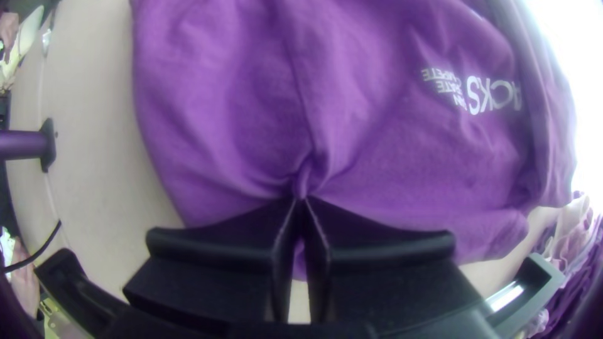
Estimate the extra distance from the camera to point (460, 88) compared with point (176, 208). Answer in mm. It's 20 mm deeper.
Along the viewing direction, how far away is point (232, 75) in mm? The camera is 122 mm from point (232, 75).
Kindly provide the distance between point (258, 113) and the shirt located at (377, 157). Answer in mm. 76 mm
